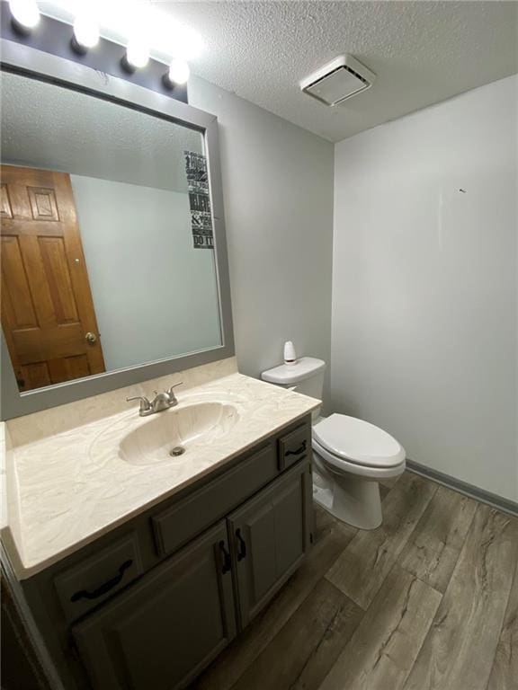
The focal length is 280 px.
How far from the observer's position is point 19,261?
897 mm

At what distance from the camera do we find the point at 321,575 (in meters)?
1.29

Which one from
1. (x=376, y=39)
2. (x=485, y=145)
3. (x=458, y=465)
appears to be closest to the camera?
(x=376, y=39)

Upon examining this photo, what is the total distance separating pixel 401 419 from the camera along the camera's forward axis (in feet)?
6.16

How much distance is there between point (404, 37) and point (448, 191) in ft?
2.36

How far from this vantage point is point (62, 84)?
92cm

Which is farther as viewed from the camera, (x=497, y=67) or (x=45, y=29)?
(x=497, y=67)

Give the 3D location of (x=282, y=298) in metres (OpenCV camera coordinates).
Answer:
(0.14, -0.28, 1.70)

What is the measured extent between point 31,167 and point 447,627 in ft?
7.23

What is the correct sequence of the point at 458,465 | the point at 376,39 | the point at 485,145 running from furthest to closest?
the point at 458,465 > the point at 485,145 > the point at 376,39

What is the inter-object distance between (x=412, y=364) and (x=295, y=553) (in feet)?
4.08

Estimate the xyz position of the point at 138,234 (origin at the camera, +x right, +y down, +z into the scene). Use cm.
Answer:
(-50, -46, 118)

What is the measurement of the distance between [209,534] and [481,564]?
1329mm

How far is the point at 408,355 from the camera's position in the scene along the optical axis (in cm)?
177

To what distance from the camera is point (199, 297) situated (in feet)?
4.49

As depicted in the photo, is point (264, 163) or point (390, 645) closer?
point (390, 645)

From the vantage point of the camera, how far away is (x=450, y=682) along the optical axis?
0.93 m

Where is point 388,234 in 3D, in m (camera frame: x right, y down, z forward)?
(0.78, -0.67, 1.72)

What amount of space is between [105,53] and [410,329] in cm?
186

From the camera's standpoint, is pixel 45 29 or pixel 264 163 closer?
pixel 45 29

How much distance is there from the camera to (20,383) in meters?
0.91

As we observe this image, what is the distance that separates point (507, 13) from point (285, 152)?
92cm

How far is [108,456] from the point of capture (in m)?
0.85
